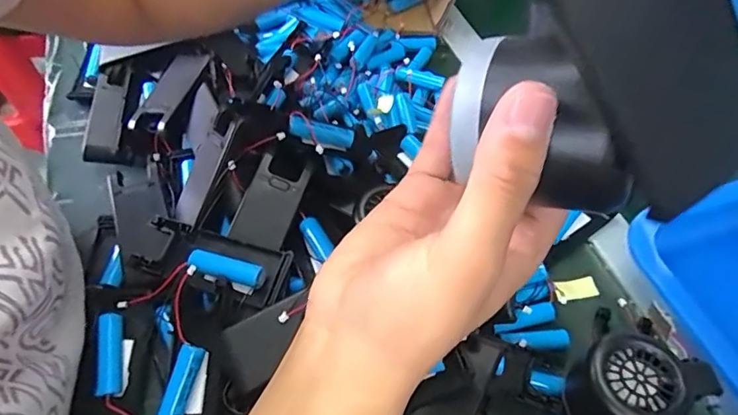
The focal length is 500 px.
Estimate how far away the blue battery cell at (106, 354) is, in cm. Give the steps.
Opposite edges: (109, 311), (108, 396)
Actual size: about 5.2 cm
Apparent size = sqrt((109 - 108)^2 + (396 - 311)^2) = 85 px
Distance = focal length * actual size / apparent size = 500 * 5.2 / 85 = 30.6 cm
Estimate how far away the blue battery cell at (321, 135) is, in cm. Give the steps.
Opposite edges: (288, 126), (352, 142)
Actual size: about 4.9 cm
Apparent size = sqrt((352 - 288)^2 + (142 - 126)^2) = 66 px
Distance = focal length * actual size / apparent size = 500 * 4.9 / 66 = 37.1 cm
